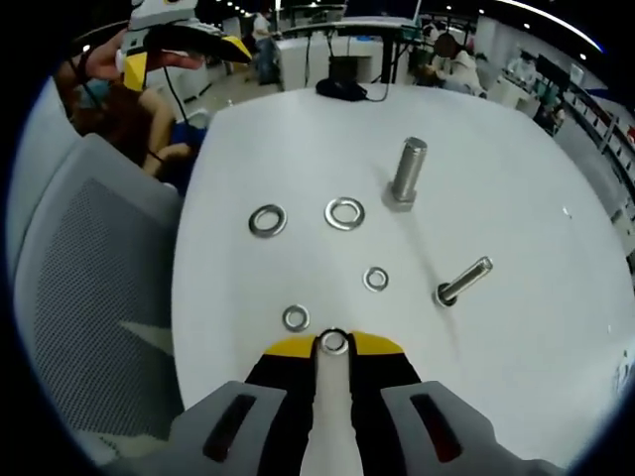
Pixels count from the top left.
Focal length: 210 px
Input: To move the shiny metal washer located at (340, 202) onto the spot where the small washer located at (294, 309) is, which way and how far in camera left/right, up/down and forward/back?
[1] 0.037m left, 0.085m down, 0.050m back [2] 0.037m right, 0.085m up, 0.050m back [3] 0.037m left, 0.085m up, 0.050m back [4] 0.037m right, 0.085m down, 0.050m back
Output: 1
Input: Is the shiny metal washer located at (340, 202) too big across to fit between gripper fingers set to 0.02m?
[1] No [2] Yes
Output: 2
